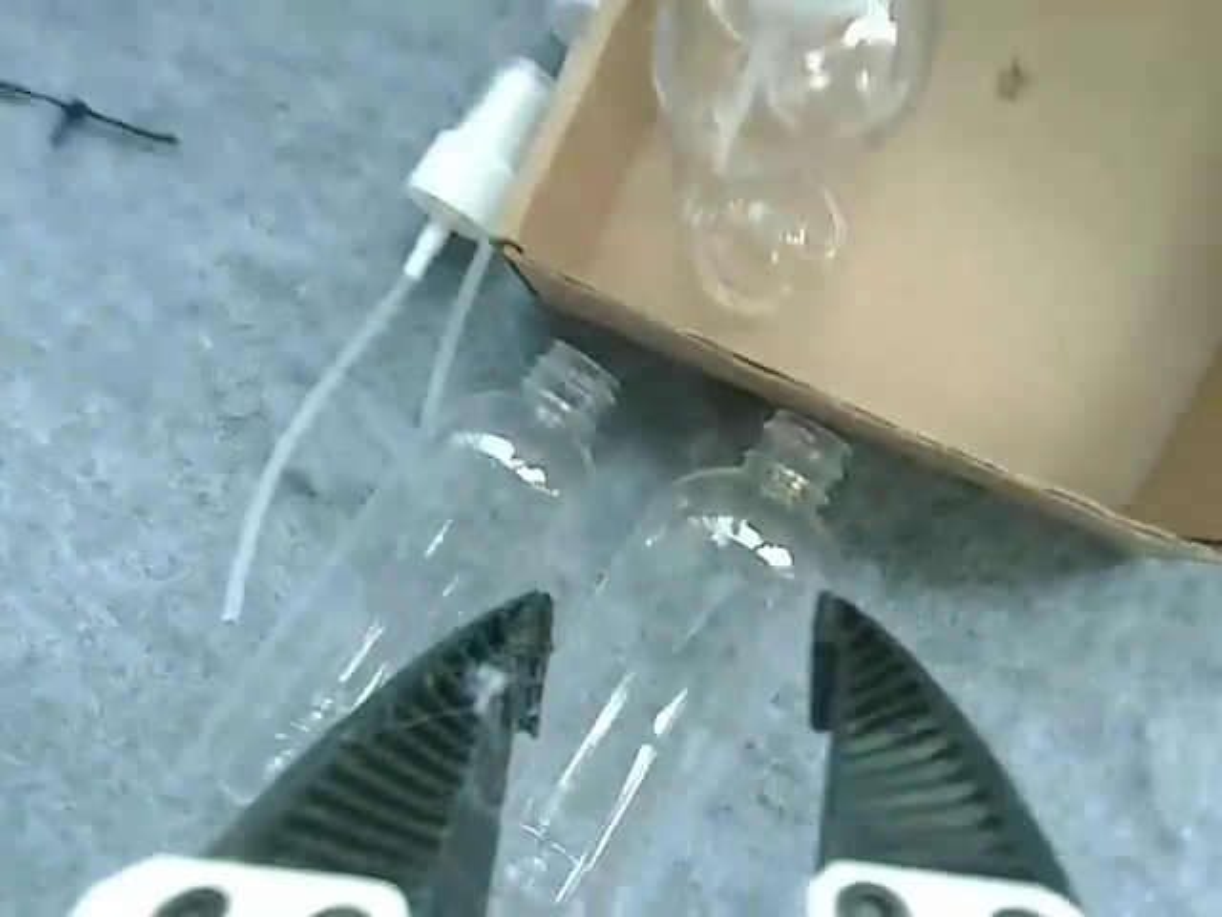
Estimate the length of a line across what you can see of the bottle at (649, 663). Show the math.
Actual span ~ 4.4 cm
Edges: (579, 618), (748, 727)
Span in pixels = sqrt((748 - 579)**2 + (727 - 618)**2) = 201 px
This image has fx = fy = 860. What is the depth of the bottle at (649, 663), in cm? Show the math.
Depth = focal length * actual span / span in pixels = 860 * 4.4 / 201 = 18.8 cm
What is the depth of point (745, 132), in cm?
20.6
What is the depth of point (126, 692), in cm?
21.1
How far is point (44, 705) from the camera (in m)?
0.21
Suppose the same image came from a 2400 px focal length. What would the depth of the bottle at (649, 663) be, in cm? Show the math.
Depth = focal length * actual span / span in pixels = 2400 * 4.4 / 201 = 52.5 cm
